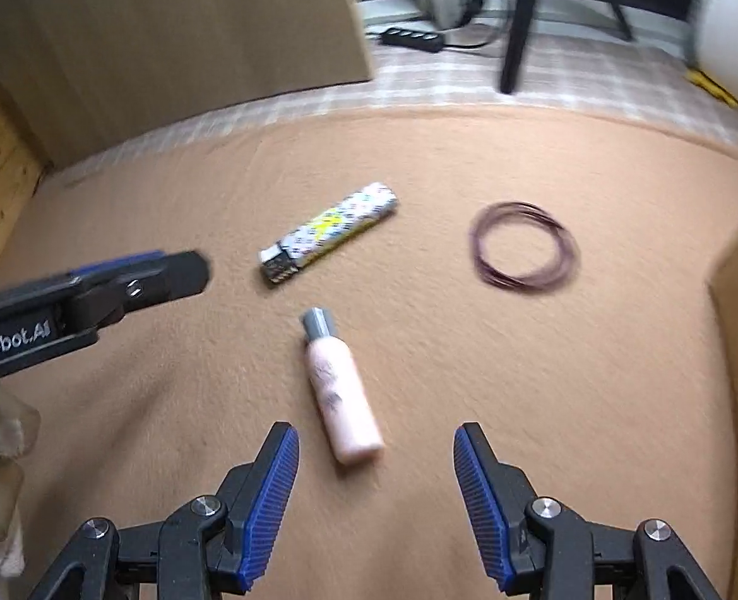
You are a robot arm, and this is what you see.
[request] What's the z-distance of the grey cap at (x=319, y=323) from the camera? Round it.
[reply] 0.18 metres
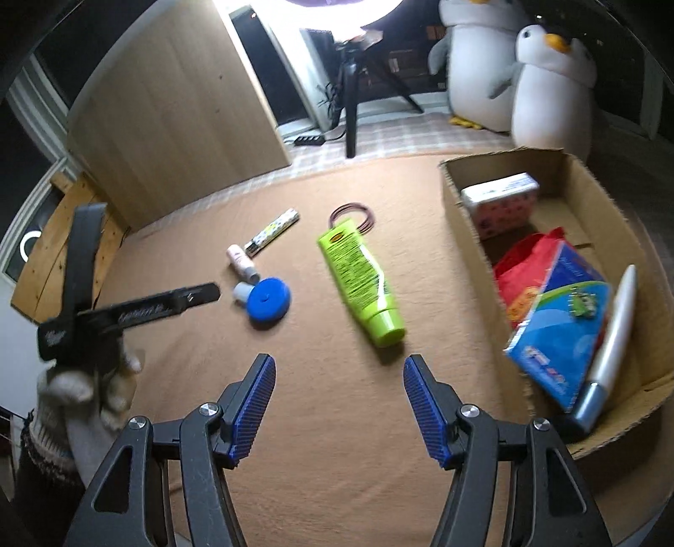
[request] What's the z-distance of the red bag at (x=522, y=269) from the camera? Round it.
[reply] 0.16 metres
